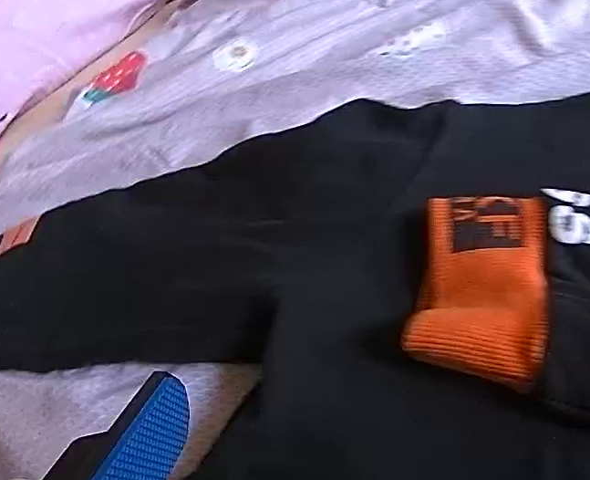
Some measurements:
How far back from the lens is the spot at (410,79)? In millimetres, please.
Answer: 343 mm
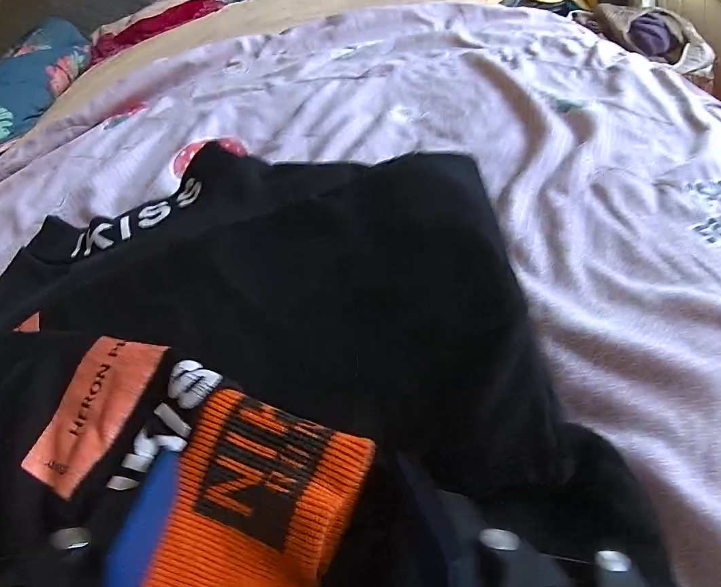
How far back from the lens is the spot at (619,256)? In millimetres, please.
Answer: 173 mm
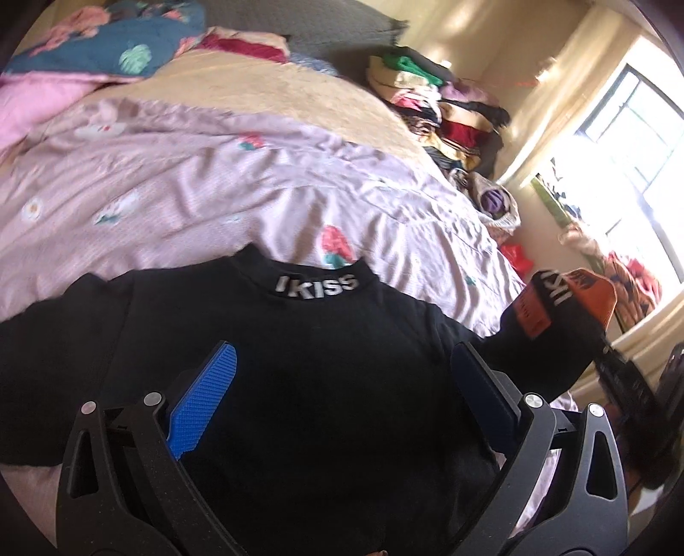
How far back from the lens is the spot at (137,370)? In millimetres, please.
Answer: 146 mm
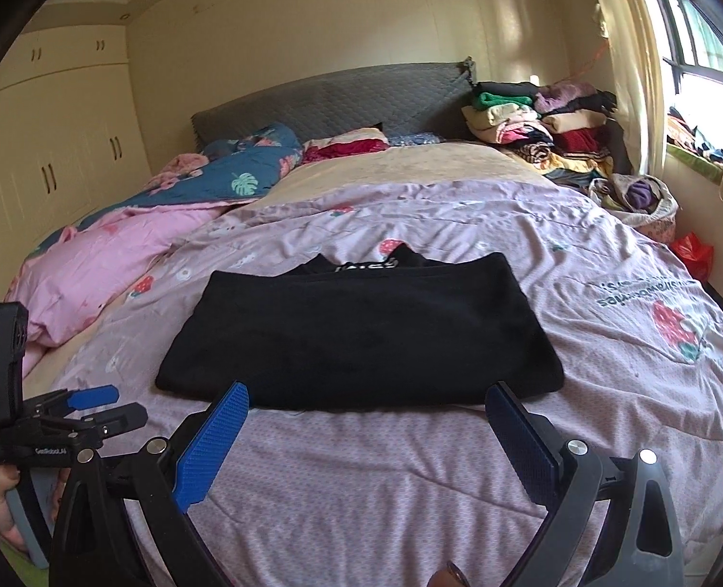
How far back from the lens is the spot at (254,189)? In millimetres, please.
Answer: 1034 mm
